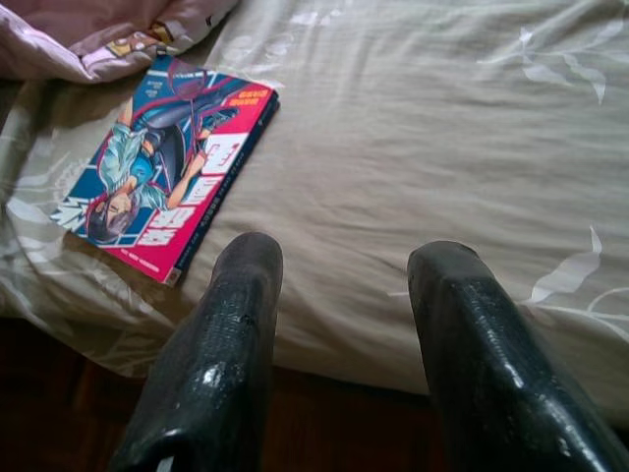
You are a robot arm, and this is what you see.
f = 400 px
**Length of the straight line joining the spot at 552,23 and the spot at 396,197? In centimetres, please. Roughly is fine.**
21 cm.

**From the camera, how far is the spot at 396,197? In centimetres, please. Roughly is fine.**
32 cm.

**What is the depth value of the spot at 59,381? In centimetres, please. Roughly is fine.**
84 cm.

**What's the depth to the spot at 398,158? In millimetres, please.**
334 mm.

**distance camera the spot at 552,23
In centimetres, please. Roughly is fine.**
34 cm.

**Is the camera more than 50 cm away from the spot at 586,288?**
No.

